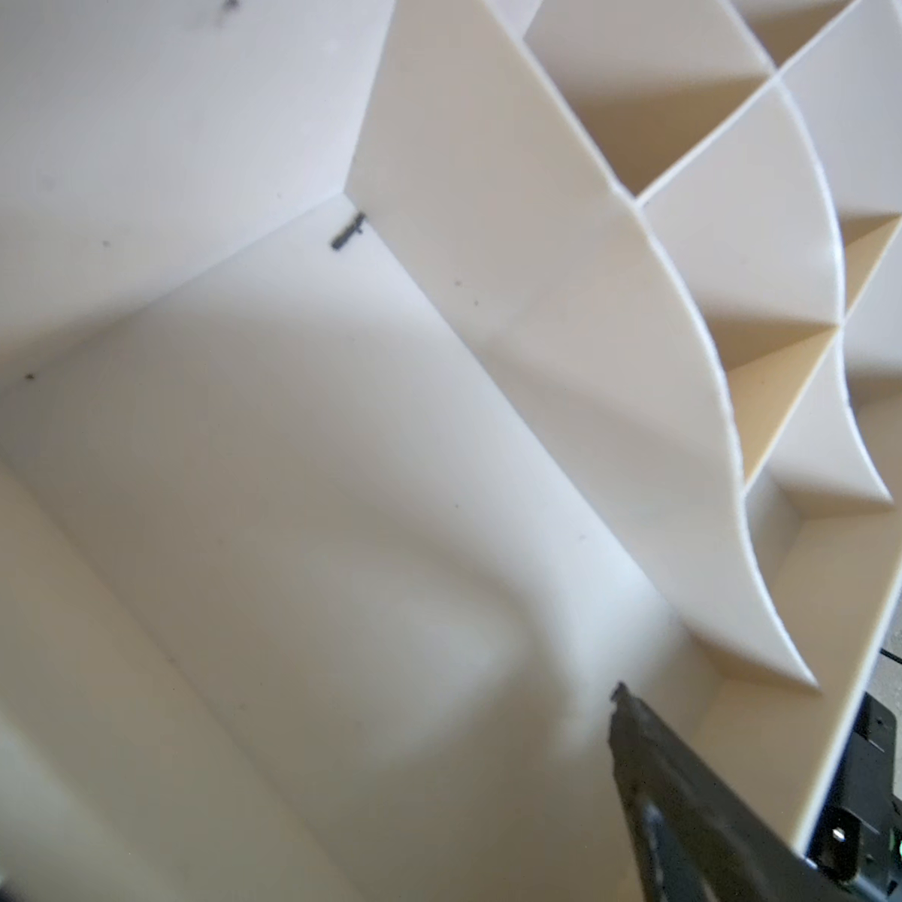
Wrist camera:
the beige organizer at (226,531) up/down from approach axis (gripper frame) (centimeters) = up 3.5
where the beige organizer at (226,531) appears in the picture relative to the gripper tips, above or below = above
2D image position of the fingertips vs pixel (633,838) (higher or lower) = higher
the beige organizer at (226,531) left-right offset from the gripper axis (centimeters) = left 3.4
